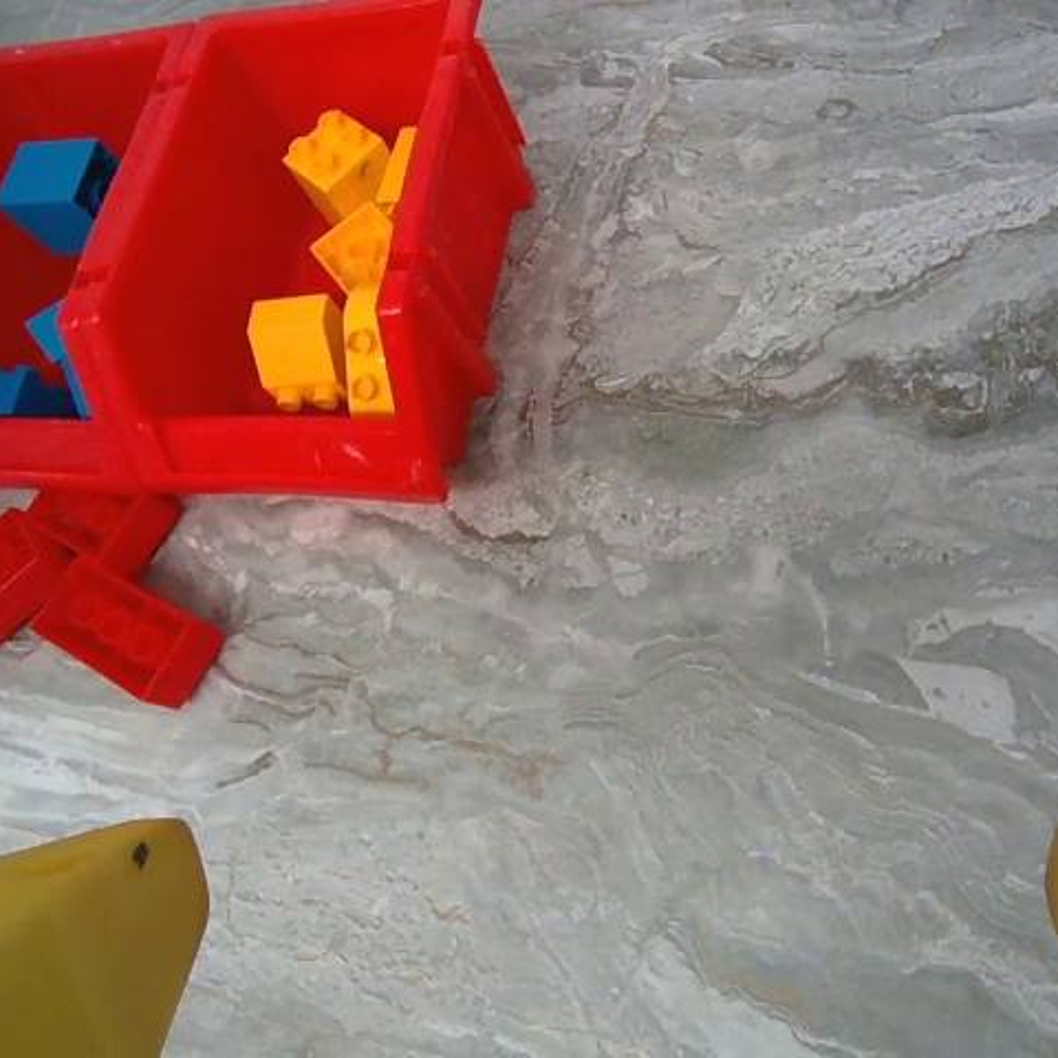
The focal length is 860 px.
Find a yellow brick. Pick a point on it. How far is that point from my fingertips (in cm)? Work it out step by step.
Where the fingertips would meet: at (627, 855), depth: about 9.3 cm
Yellow brick: at (338, 164), depth: about 33.7 cm
Ahead = object depth - fingertip depth = 33.7 - 9.3 = 24.4 cm
Right of the fingertips: about -11.1 cm
Down from the fingertips: about -18.0 cm
Straight-line distance = sqrt(ahead^2 + right^2 + down^2) = sqrt(24.4^2 + (-11.1)^2 + (-18.0)^2) = 32.3 cm
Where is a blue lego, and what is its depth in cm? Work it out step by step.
Position in the image: (54, 188)
Edges: (33, 236), (75, 139)
Apparent size = sqrt((75 - 33)^2 + (236 - 139)^2) = 106 px
Actual size: about 4.4 cm
Distance = focal length * actual size / apparent size = 860 * 4.4 / 106 = 35.7 cm
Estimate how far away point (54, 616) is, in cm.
30.9
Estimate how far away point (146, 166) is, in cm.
30.3
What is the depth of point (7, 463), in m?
0.328
